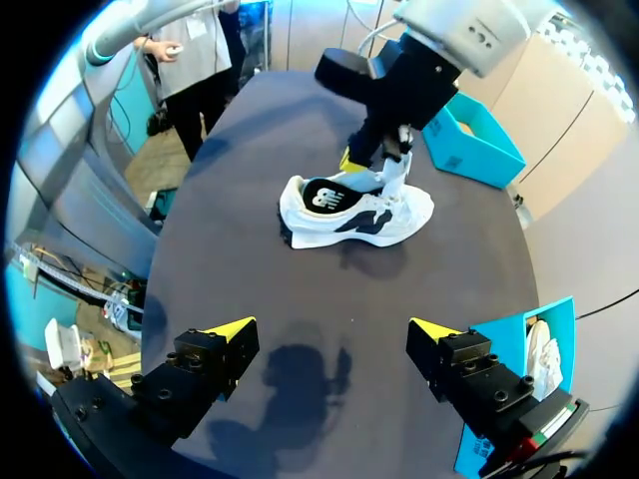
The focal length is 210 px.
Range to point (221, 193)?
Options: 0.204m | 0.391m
0.391m
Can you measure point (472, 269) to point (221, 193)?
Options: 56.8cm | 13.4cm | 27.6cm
56.8cm
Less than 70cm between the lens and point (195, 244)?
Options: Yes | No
Yes
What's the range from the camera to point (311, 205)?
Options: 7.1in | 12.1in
12.1in
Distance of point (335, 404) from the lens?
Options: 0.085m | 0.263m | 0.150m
0.263m
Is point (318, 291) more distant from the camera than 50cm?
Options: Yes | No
No
